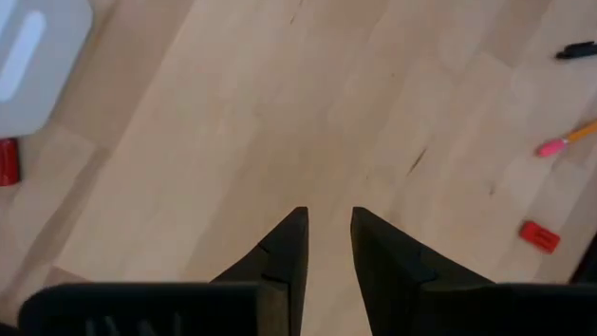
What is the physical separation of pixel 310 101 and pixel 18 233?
26.3 centimetres

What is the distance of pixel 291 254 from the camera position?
74mm

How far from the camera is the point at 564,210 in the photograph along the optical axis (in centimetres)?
32.5

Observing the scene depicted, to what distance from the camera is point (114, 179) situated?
0.25 meters

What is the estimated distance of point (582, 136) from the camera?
1.042 ft

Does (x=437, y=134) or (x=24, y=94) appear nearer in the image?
(x=24, y=94)

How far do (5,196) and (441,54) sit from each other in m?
0.39

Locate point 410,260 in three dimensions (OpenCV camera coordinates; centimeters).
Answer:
(2.5, 2.1, 6.8)

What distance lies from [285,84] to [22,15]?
171 millimetres

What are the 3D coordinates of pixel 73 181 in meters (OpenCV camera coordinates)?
(-0.183, 0.011, 0.248)

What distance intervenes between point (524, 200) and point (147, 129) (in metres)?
0.37

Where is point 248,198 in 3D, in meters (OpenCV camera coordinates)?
(-0.044, 0.027, 0.272)

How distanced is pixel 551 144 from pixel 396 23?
7.99 inches

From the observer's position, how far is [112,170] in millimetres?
252

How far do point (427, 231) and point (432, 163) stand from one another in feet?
0.22

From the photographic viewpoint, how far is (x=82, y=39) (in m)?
0.23

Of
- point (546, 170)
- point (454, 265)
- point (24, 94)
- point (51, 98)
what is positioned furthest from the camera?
point (546, 170)

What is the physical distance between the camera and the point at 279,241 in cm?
7.8

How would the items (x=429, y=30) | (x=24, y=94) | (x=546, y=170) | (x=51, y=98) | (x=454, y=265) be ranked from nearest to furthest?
1. (x=454, y=265)
2. (x=24, y=94)
3. (x=51, y=98)
4. (x=429, y=30)
5. (x=546, y=170)

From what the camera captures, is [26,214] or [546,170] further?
[546,170]

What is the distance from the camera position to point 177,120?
0.841ft

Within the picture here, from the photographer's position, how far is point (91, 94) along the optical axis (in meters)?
0.24

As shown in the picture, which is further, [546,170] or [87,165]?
[546,170]
